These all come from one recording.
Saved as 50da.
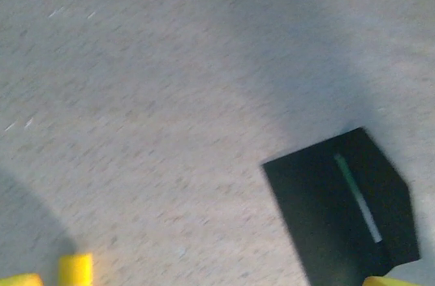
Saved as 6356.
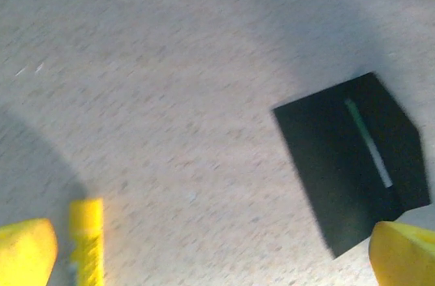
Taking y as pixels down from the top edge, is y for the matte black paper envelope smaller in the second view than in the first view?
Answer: Yes.
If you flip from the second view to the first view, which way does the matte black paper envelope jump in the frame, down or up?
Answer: Down.
